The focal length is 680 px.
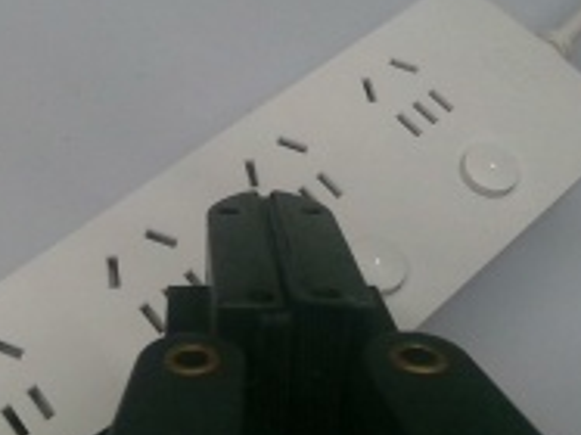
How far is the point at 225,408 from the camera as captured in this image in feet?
0.209

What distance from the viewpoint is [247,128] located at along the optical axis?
172 mm

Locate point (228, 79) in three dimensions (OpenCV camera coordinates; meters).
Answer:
(-0.020, -0.044, 0.216)

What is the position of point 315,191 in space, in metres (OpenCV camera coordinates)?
(0.005, -0.007, 0.168)

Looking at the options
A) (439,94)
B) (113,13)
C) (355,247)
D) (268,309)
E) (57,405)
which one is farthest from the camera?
(113,13)

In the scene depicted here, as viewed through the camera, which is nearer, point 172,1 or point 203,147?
point 203,147

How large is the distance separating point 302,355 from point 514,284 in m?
0.139

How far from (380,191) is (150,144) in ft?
0.237

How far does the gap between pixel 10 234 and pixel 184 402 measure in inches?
5.31

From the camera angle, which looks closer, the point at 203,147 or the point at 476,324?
the point at 203,147

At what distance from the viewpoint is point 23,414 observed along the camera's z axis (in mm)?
133

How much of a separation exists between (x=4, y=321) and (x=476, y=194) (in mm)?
117

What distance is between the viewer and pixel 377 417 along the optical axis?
6.9 cm

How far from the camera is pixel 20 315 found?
0.141m

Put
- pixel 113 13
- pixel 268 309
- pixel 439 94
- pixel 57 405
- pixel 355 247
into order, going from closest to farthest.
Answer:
1. pixel 268 309
2. pixel 57 405
3. pixel 355 247
4. pixel 439 94
5. pixel 113 13

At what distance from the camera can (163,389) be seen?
2.59 inches

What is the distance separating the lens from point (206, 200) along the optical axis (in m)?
0.161

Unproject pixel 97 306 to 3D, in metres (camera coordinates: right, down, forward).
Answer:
(-0.043, 0.020, 0.145)

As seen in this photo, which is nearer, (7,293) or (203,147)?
(7,293)

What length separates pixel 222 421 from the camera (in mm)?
62

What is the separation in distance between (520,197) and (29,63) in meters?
0.149

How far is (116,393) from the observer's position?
0.453 feet

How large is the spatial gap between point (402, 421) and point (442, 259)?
4.14 inches
